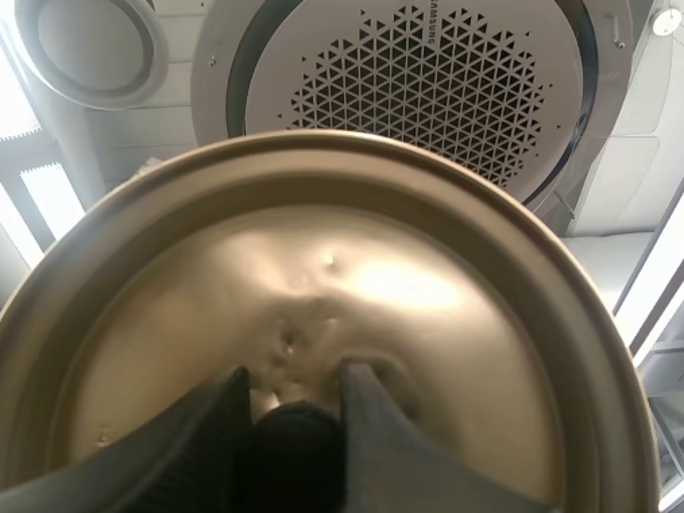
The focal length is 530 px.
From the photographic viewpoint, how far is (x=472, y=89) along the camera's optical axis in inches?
48.89

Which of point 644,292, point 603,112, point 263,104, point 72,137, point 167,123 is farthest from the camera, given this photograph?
point 167,123

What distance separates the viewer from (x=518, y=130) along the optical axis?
133.7 cm

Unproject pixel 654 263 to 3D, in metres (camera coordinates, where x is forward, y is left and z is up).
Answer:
(1.999, -1.213, -0.029)

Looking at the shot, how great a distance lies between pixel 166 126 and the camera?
251.5cm

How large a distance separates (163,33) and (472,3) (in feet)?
2.364

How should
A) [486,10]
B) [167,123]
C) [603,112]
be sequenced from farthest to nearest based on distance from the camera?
[167,123], [603,112], [486,10]

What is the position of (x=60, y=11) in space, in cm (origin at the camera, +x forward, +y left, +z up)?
(118.1, 63.6, 55.3)

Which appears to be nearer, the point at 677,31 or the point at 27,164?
the point at 27,164

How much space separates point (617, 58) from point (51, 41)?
52.76 inches

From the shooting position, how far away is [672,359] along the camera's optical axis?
245.3 cm

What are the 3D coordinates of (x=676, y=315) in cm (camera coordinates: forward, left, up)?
(226.0, -146.8, -25.8)

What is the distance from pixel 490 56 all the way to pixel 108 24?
882 millimetres

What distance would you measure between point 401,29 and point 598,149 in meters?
0.679

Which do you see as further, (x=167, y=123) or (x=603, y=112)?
(x=167, y=123)

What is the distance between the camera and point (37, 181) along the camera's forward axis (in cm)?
141.6

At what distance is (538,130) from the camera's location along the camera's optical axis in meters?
1.345

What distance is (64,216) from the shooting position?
1.529 meters

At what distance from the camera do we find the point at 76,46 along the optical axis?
48.54 inches

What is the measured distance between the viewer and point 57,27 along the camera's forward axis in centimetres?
120.2

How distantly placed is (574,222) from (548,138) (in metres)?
1.124

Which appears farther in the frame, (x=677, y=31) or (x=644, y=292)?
(x=644, y=292)

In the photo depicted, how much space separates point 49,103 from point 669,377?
2.846 metres
